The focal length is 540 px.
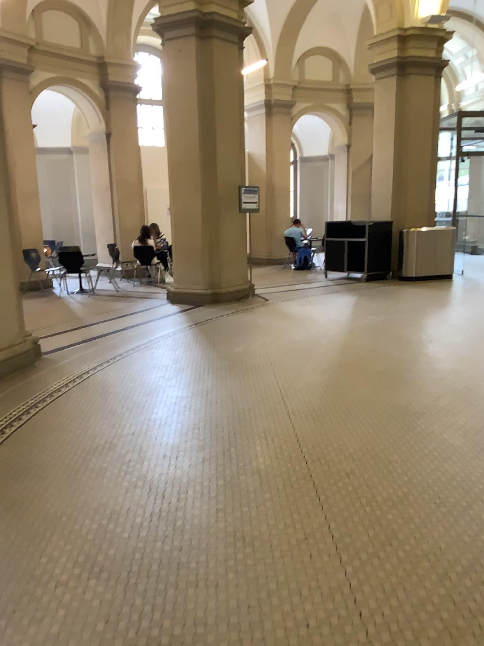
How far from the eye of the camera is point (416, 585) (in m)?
2.08

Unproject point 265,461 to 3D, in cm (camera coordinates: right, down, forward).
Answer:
(13, 81, 312)

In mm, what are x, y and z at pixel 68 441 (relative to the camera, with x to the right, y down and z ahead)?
(-1123, 773, 3459)

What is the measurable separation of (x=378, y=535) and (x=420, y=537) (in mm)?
185

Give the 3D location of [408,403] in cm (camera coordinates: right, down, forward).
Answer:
(123, 61, 400)

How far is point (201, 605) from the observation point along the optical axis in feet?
6.57

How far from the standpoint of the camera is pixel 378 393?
4.22m

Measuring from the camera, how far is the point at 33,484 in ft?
9.58

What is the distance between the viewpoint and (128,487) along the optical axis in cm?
287

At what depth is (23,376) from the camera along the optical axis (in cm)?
486

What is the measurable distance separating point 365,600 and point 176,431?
1846 millimetres

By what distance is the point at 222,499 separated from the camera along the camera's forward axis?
2.72m

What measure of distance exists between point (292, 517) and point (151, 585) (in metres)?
0.75

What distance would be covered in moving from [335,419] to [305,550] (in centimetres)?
150

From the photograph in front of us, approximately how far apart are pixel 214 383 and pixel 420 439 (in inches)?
71.4

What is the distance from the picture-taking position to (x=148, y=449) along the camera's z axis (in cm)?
332

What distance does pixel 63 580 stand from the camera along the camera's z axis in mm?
2146
